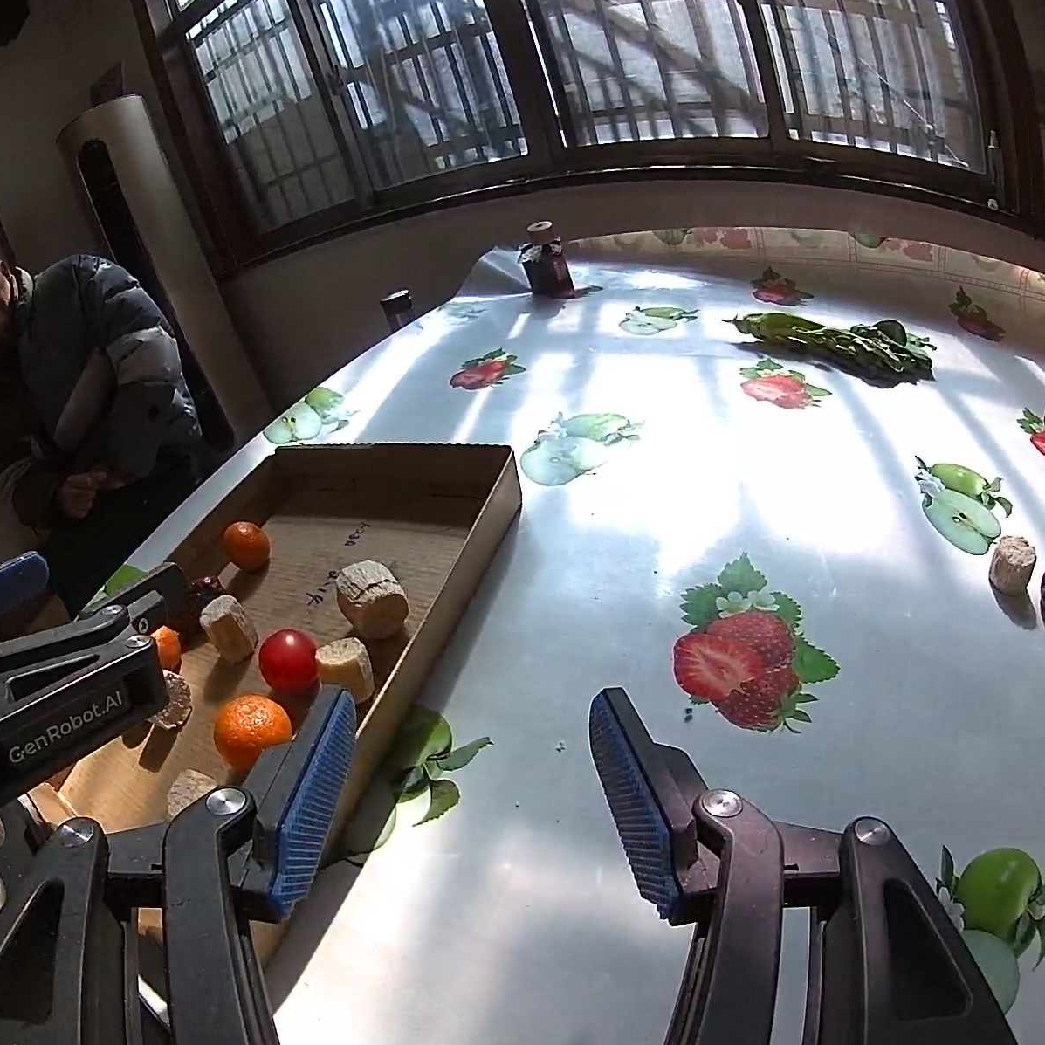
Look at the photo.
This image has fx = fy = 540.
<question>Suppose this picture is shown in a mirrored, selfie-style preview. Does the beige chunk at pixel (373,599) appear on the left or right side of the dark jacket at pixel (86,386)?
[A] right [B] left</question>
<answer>B</answer>
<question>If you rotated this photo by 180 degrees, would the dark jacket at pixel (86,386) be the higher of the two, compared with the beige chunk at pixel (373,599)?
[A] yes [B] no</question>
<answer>B</answer>
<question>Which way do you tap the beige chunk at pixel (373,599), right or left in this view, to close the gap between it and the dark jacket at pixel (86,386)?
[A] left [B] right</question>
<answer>A</answer>
